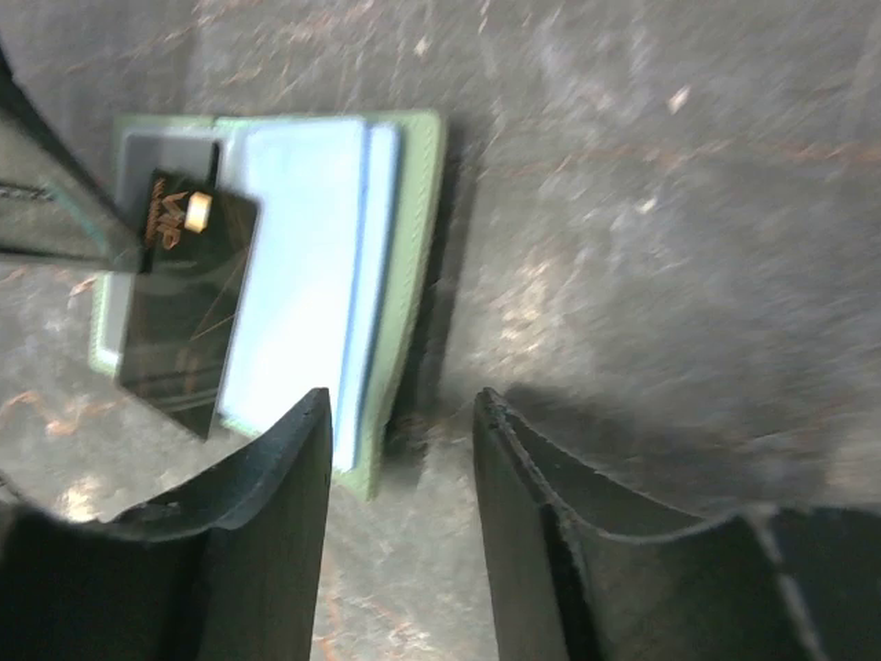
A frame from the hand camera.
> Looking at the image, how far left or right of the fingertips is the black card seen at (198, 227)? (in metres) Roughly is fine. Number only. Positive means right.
-0.07
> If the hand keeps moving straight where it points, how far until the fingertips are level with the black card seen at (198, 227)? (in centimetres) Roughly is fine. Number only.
7
